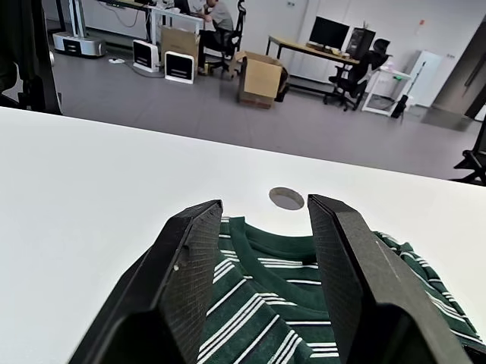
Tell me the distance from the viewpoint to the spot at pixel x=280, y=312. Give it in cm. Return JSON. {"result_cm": 21.0}
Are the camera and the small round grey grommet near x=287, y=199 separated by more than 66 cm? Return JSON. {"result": false}
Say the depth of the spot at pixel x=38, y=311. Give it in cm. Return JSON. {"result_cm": 17.0}
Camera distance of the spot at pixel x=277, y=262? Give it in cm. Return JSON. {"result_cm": 25.3}
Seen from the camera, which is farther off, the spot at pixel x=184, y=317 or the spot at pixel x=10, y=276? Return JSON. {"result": "spot at pixel x=10, y=276"}
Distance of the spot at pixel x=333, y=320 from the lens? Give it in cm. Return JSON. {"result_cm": 7.1}
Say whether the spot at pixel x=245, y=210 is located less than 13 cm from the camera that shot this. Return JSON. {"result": false}
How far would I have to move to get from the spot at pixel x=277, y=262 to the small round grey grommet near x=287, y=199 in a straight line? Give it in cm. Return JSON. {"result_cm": 12.1}
